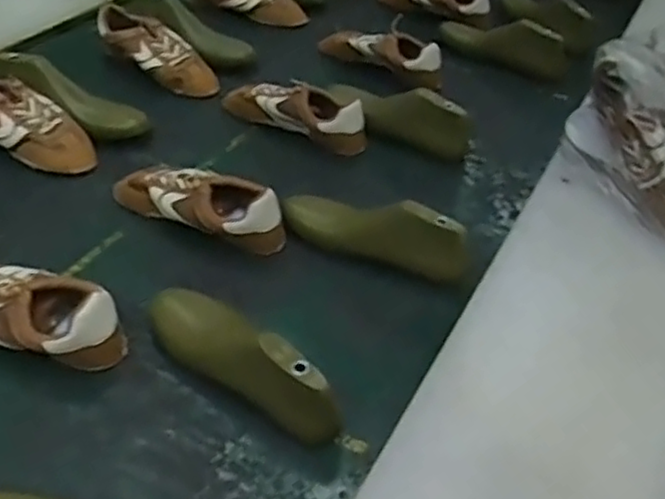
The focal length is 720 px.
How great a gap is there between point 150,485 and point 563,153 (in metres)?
0.67

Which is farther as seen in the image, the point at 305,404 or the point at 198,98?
the point at 198,98

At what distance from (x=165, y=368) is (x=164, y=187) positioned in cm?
24.7

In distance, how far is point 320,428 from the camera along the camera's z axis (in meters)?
0.67

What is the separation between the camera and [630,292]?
0.75 m

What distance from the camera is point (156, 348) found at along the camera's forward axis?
76.6 cm

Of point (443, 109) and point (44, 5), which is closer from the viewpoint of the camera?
point (443, 109)

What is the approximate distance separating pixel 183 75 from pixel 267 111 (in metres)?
0.17

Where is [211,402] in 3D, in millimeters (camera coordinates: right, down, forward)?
(-118, 151, 725)

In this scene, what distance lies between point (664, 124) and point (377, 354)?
1.469ft

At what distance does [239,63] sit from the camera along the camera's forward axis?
3.983 feet

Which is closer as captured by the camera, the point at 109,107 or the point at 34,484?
the point at 34,484

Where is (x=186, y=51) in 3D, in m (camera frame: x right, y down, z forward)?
(-0.231, -0.316, 1.164)

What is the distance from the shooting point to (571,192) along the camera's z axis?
94.2cm

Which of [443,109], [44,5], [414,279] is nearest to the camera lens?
[414,279]

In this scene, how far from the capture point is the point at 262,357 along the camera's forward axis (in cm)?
66.5

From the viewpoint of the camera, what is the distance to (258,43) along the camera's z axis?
139.5 centimetres

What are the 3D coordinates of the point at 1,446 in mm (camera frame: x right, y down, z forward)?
(-303, 181, 694)

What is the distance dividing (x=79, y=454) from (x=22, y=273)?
0.21 meters

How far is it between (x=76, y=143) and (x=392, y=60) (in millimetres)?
521

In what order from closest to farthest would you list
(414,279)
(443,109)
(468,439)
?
1. (468,439)
2. (414,279)
3. (443,109)

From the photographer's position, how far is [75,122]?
102.5 centimetres

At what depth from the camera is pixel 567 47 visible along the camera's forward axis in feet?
4.27
